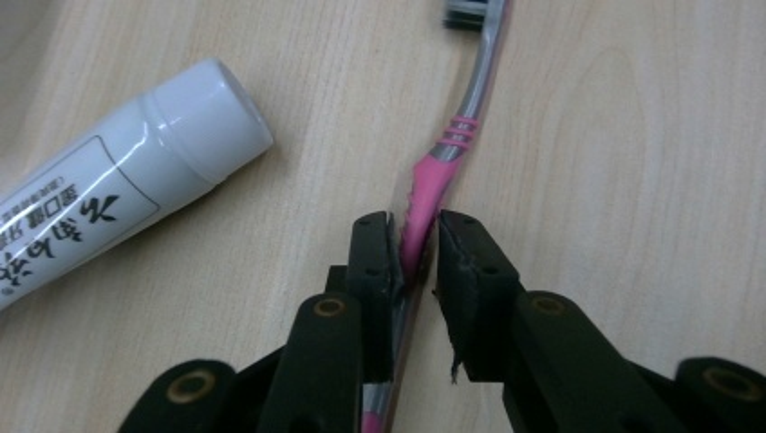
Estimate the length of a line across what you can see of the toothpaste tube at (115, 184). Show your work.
Real span ~ 2.5 cm
Edge pixels: (86, 133), (140, 229)
Span in the image = sqrt((140 - 86)**2 + (229 - 133)**2) = 110 px
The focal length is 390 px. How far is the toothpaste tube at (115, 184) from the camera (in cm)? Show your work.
Distance = focal length * real span / span in the image = 390 * 2.5 / 110 = 8.9 cm
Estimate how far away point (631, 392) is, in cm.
5.0
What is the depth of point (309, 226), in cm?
11.6
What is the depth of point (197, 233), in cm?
11.7
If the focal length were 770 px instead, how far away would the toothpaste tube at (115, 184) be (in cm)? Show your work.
Distance = focal length * real span / span in the image = 770 * 2.5 / 110 = 17.5 cm
